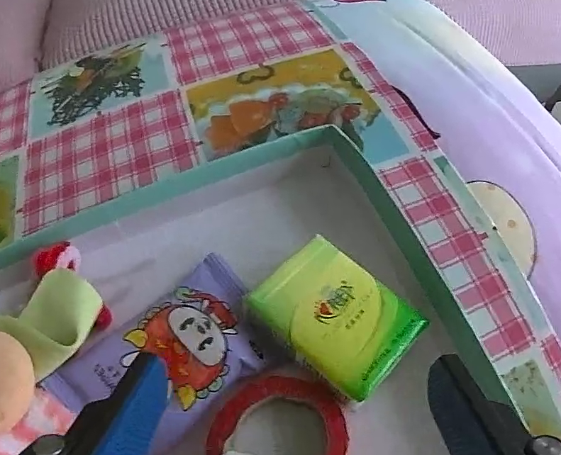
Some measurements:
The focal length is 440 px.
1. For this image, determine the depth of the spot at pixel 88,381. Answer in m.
Along the camera's viewing axis, the spot at pixel 88,381 is 0.167 m out.
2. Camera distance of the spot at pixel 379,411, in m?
The z-distance from the camera to the spot at pixel 379,411 is 0.168 m.
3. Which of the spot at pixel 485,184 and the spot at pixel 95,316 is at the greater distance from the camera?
Of the spot at pixel 485,184 and the spot at pixel 95,316, the more remote from the camera is the spot at pixel 485,184.
